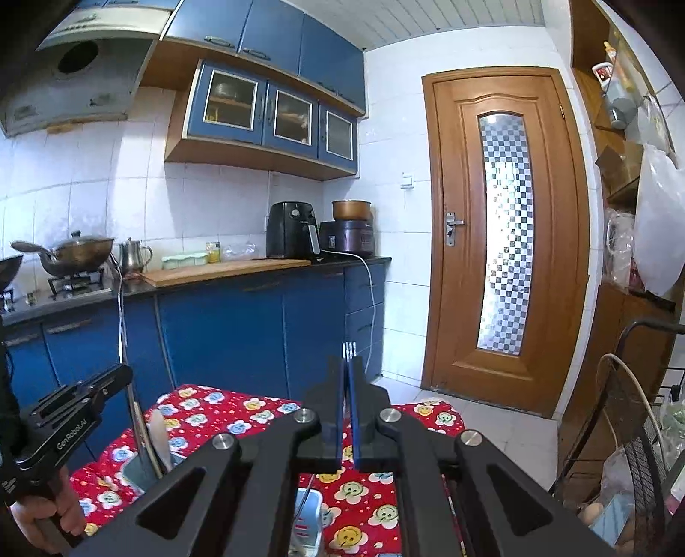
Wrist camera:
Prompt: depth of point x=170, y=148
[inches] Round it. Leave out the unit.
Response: 32

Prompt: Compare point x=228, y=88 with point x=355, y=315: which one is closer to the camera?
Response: point x=228, y=88

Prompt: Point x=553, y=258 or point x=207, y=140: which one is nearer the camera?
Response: point x=207, y=140

